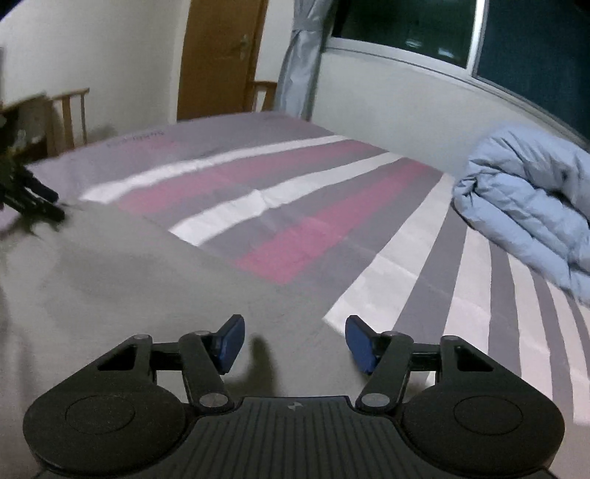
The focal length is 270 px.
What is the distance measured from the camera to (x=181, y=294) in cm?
18.4

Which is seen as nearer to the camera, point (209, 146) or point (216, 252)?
point (216, 252)

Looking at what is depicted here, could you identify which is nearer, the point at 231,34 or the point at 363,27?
the point at 363,27

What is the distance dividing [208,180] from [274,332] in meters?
0.265

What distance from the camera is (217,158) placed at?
43.9 cm

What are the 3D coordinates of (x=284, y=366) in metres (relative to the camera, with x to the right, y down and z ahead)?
(-0.006, 0.065, 0.152)

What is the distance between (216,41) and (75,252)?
6.526 ft

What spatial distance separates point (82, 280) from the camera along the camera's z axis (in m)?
0.172

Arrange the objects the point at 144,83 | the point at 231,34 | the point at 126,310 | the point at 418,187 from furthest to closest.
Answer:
the point at 144,83
the point at 231,34
the point at 418,187
the point at 126,310

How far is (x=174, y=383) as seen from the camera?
0.121 metres

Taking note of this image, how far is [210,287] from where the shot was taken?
0.196 metres

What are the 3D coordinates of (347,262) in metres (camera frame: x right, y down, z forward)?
(0.049, 0.007, 0.246)

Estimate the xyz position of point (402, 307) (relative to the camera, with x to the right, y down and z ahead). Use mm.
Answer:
(87, 42, 206)

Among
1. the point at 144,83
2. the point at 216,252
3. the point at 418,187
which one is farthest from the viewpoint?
the point at 144,83

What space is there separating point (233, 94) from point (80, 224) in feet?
5.589

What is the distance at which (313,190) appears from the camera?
1.230 feet

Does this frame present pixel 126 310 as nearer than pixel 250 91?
Yes

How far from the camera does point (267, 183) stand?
14.62 inches

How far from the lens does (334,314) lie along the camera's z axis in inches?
7.58

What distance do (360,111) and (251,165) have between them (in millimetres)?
1122

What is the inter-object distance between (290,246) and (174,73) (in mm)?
2307

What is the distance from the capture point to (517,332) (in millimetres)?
193

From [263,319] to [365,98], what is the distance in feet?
4.645
